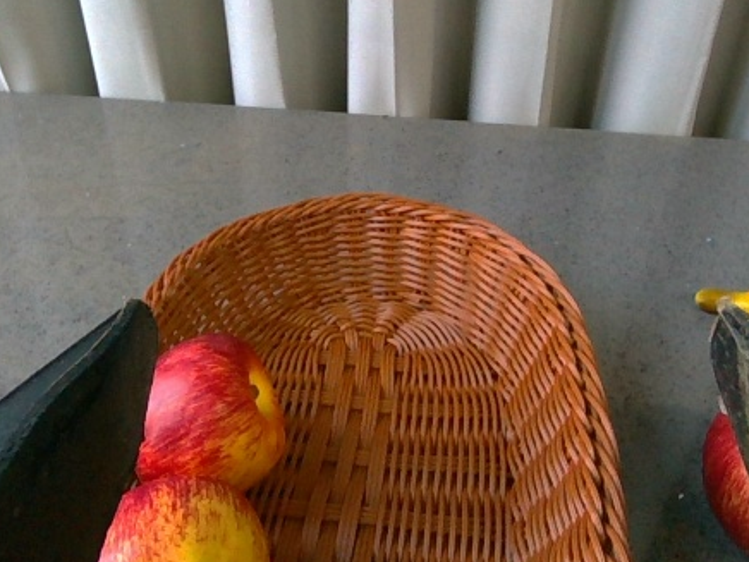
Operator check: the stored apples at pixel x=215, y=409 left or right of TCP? Hmm, left.
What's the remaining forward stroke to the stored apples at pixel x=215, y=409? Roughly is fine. About 12 cm.
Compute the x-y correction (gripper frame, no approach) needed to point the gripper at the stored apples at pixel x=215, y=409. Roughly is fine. Go 7 cm to the left and 15 cm down.
